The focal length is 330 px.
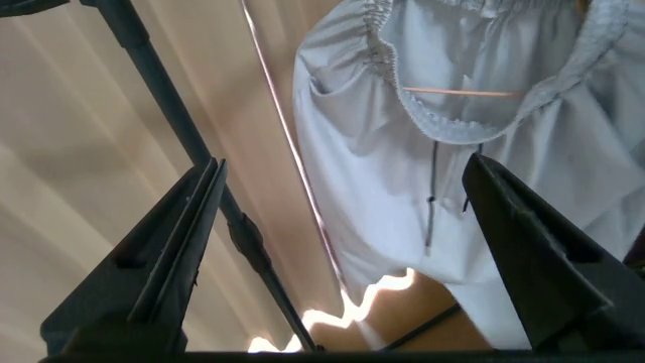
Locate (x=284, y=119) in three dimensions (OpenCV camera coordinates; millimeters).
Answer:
(-61, -107, 574)

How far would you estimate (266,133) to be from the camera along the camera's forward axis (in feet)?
1.934

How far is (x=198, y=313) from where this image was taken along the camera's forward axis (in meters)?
0.798

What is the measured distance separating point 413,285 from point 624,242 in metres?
0.888

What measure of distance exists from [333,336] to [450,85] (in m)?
0.959

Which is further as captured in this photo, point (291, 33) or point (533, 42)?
point (291, 33)

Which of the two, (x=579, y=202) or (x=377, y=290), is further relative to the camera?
(x=377, y=290)

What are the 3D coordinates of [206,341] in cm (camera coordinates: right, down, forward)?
(-30.4, 43.1, 87.2)

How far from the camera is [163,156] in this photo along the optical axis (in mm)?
536

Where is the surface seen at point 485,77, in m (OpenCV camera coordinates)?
(0.151, -0.094, 0.298)

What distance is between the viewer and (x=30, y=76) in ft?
1.325

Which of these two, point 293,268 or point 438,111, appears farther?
point 293,268

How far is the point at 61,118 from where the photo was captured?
44.3 cm

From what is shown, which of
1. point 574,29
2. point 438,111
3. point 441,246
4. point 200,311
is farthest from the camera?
point 200,311

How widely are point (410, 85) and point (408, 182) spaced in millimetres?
128

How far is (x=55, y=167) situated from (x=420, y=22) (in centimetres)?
53.3

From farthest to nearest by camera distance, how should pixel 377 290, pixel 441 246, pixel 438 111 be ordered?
pixel 377 290 > pixel 441 246 > pixel 438 111

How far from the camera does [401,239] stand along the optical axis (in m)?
0.480

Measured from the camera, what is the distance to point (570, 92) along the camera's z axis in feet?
0.829

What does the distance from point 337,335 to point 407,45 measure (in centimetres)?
96.8

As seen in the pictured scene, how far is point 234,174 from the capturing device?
2.093ft

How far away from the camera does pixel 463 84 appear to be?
316 millimetres

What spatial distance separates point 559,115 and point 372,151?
20.4 centimetres
